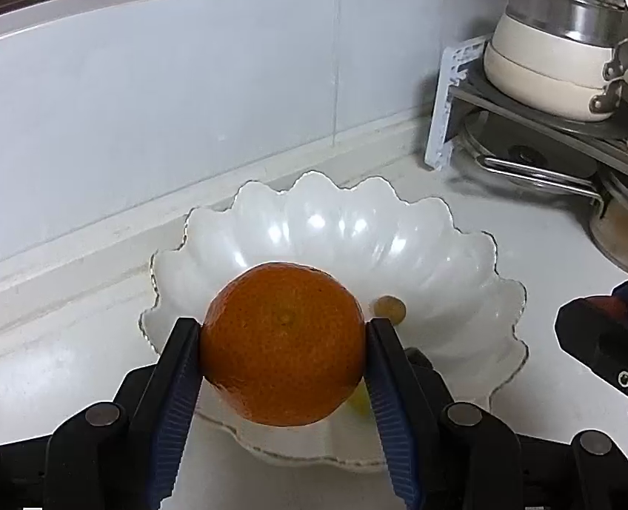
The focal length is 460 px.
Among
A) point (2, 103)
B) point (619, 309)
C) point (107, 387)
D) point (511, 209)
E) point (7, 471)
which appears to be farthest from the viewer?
point (511, 209)

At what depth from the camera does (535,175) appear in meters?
0.467

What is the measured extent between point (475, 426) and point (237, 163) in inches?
16.01

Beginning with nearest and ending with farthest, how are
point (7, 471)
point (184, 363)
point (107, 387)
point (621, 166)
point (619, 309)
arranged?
1. point (7, 471)
2. point (184, 363)
3. point (619, 309)
4. point (107, 387)
5. point (621, 166)

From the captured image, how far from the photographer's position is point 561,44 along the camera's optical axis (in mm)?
382

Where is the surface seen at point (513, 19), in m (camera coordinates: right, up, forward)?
(0.226, 0.252, 0.419)

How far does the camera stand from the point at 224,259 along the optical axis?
39.0 centimetres

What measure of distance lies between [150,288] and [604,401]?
42.6 centimetres

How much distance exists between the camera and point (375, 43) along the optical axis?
47.2 centimetres

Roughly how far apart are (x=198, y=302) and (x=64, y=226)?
141mm

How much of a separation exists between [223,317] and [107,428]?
0.044 meters

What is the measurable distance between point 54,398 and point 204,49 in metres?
0.318

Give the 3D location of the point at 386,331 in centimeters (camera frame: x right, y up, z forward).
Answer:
(1.8, -1.9, 11.3)

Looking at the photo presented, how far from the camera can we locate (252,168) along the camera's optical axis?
0.463 metres

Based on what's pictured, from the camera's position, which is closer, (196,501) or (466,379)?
(196,501)

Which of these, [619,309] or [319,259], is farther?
[319,259]

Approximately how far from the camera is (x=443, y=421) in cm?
7.9

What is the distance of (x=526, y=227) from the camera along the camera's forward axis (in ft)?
1.648

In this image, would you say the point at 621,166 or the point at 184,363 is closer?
the point at 184,363

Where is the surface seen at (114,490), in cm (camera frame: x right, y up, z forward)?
(-3.3, -4.1, 6.5)

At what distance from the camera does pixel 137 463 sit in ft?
0.230

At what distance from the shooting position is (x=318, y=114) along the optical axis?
1.583 feet

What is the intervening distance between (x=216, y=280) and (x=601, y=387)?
356 millimetres
